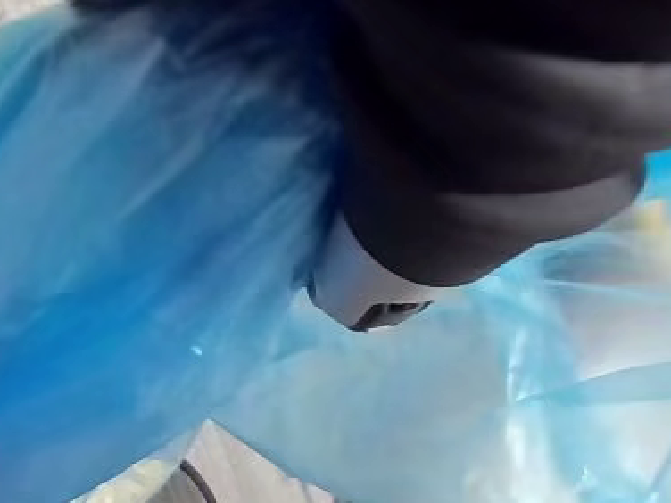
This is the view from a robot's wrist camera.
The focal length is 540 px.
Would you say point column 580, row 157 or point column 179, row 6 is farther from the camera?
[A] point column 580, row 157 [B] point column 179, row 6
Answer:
[B] point column 179, row 6
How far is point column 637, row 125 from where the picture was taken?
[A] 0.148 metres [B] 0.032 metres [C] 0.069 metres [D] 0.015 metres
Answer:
[C] 0.069 metres
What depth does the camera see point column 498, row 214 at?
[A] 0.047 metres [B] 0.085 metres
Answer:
[B] 0.085 metres
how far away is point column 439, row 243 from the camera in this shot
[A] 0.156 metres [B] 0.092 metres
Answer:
[B] 0.092 metres
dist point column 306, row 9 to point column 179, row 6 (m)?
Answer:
0.023 metres
